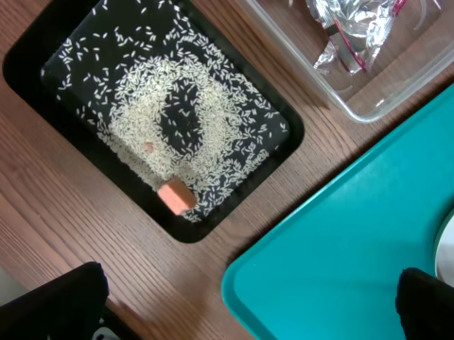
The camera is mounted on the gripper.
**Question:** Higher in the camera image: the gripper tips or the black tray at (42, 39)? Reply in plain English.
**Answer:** The black tray at (42, 39) is higher in the camera image.

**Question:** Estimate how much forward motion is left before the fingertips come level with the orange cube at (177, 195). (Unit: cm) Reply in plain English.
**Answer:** Looking down the gripper's axis, the fingertips are behind the orange cube at (177, 195) by 20.8 cm.

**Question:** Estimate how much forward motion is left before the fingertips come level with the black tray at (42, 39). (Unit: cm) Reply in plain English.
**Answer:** Looking down the gripper's axis, the fingertips are behind the black tray at (42, 39) by 26.6 cm.

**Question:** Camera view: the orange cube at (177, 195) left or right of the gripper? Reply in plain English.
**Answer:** The orange cube at (177, 195) lies to the gripper's left.

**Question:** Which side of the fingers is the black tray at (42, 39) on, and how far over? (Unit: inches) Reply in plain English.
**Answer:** To be in line with the black tray at (42, 39), the fingertips should slide 8.5 in left.

